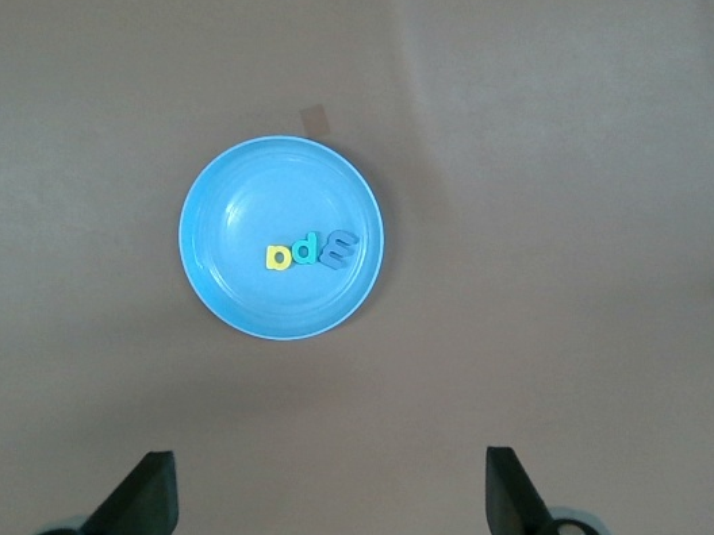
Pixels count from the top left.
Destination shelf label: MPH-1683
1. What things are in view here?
A blue plate, three small letter shapes, a small brownish patch on the surface and two dark gripper fingers.
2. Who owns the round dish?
The photo can't tell me that.
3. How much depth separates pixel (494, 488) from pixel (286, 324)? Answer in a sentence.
Relative to pixel (494, 488), pixel (286, 324) is further back by 15.3 in.
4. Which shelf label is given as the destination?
MPH-1683
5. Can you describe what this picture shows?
Seen from above, a blue plate holding three small colourful letters sits on a plain greyish-brown surface, with two dark gripper fingers at the bottom edge.
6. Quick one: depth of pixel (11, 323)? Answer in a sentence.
Seen from the camera, pixel (11, 323) lies at a depth of 21.5 in.
